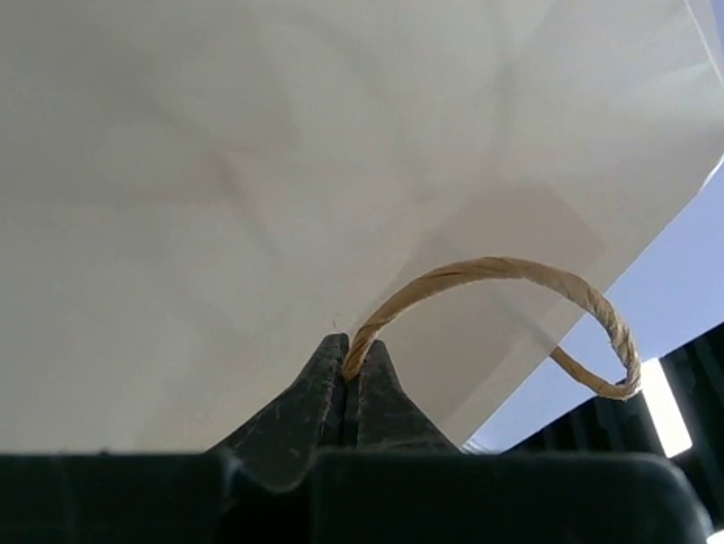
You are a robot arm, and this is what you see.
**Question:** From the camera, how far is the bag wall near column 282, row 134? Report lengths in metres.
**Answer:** about 0.179 metres

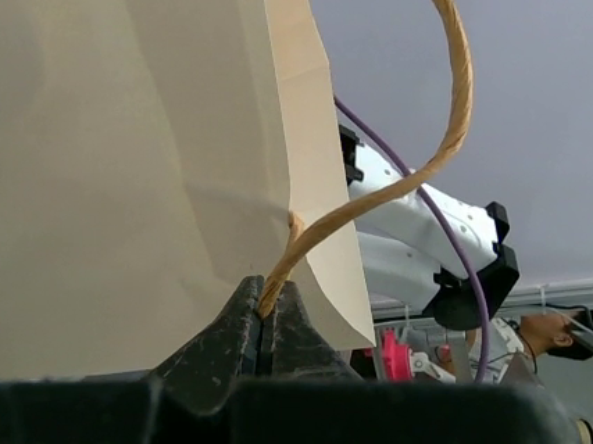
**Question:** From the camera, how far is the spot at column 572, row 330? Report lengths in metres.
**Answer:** about 0.770 metres

